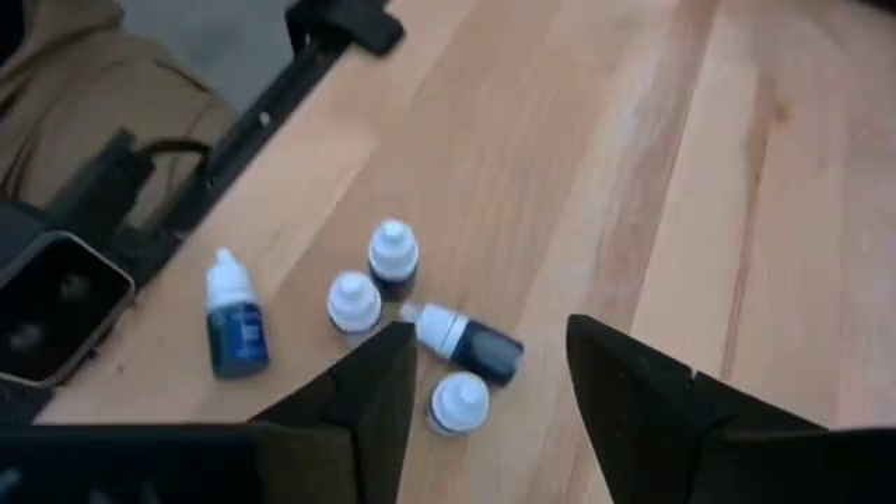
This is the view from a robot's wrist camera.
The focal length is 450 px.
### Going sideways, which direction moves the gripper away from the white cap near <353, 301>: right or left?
right

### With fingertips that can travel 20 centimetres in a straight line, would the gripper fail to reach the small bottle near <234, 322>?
no

